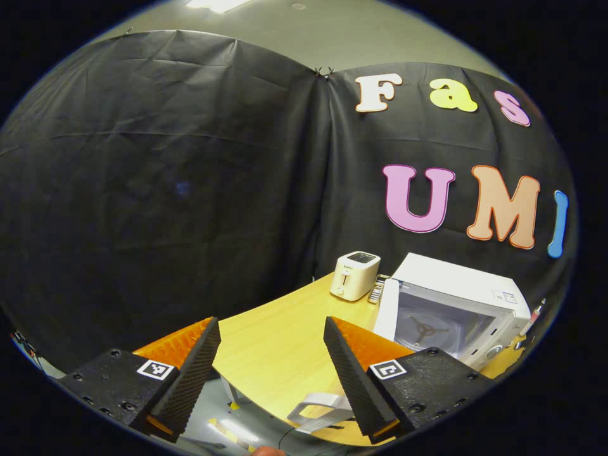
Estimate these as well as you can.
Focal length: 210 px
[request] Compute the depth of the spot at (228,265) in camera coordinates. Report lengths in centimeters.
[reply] 65.9 cm
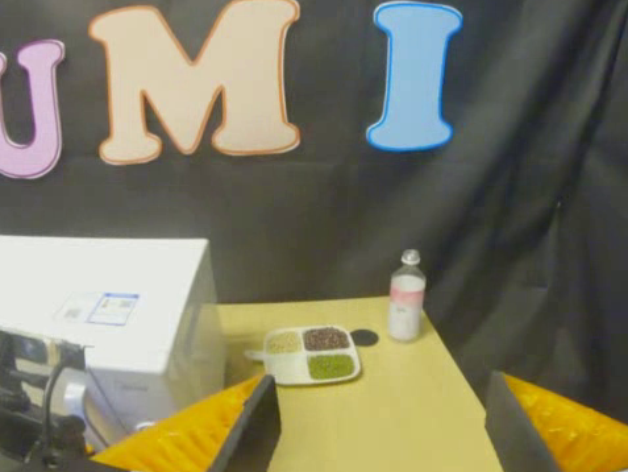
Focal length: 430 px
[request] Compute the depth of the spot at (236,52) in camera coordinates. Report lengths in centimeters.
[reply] 61.7 cm
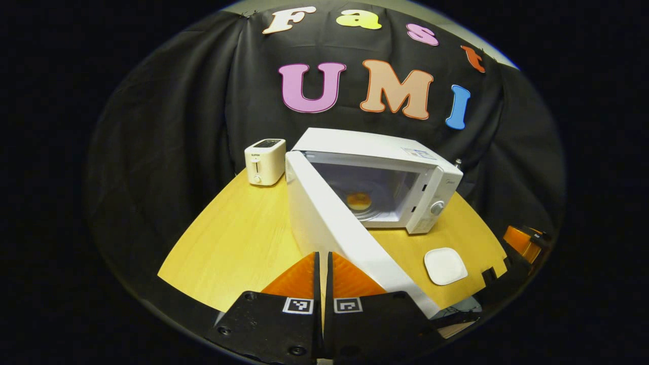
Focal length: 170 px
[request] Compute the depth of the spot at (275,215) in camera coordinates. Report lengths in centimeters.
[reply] 47.5 cm
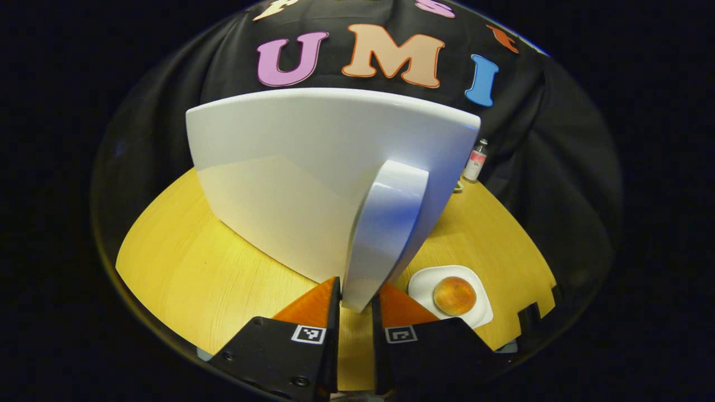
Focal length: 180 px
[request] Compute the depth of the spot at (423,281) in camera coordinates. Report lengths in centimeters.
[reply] 23.3 cm
